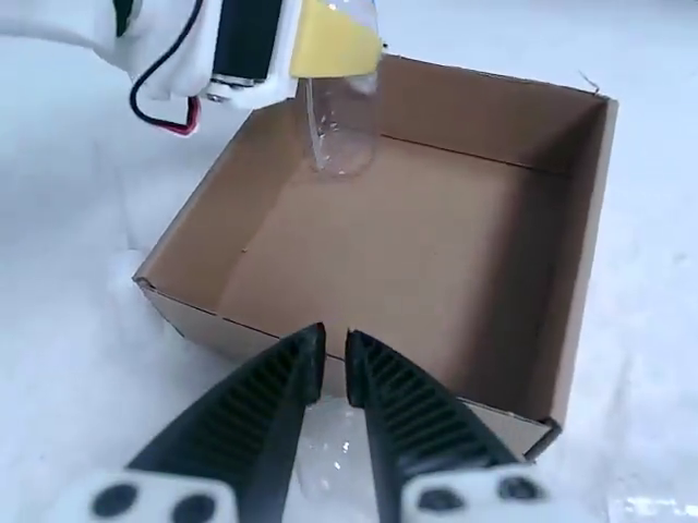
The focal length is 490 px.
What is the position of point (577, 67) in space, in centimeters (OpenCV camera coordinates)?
(14.9, -12.0, 31.8)

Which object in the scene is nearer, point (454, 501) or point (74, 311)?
point (454, 501)

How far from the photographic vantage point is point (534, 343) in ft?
0.738

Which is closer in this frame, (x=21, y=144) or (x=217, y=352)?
(x=217, y=352)

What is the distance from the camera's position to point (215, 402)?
0.320ft

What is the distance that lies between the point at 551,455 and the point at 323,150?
7.26 inches

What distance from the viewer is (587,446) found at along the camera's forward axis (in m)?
0.199

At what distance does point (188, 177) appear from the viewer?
0.289m

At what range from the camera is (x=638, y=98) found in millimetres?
299

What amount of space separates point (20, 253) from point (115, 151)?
8.0 cm

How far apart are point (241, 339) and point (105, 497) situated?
0.404ft

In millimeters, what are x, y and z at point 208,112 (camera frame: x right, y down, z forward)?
(-86, -91, 317)

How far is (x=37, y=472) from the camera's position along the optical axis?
208 mm

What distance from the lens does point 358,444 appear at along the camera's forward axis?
0.205 metres

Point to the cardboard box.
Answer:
(581, 251)

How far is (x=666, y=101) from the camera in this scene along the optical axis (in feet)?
0.972

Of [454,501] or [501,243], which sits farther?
[501,243]

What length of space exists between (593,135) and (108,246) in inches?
9.90
